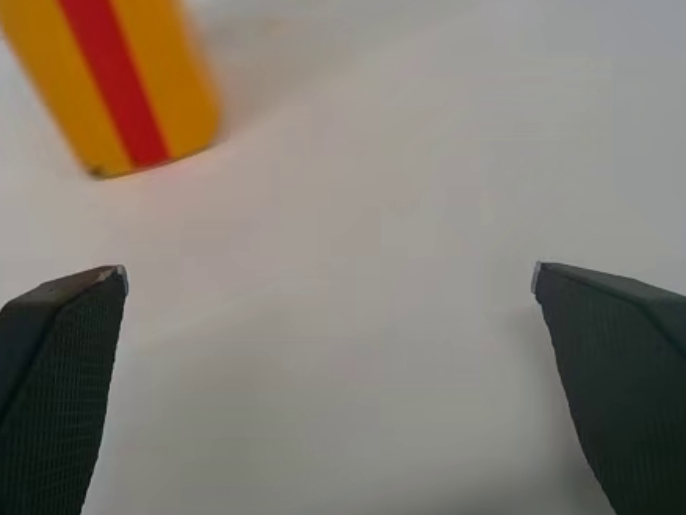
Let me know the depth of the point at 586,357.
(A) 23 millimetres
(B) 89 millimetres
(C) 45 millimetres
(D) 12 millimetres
(B)
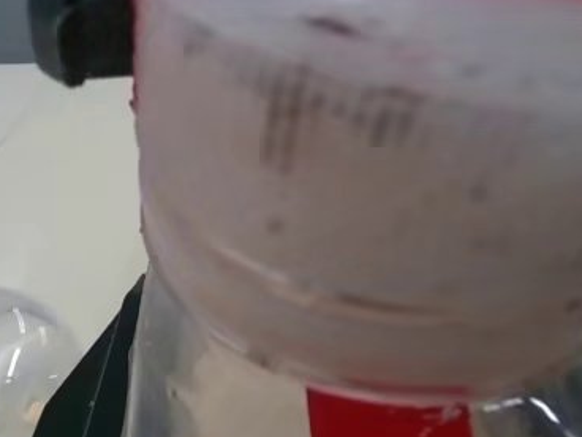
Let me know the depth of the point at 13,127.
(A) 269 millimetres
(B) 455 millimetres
(B)
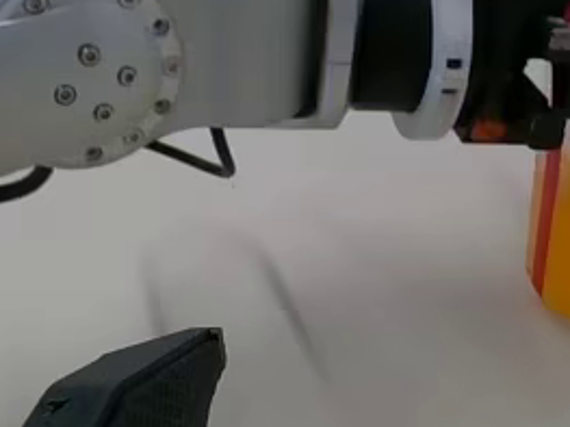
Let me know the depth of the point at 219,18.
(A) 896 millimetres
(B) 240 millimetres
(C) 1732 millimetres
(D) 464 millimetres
(B)
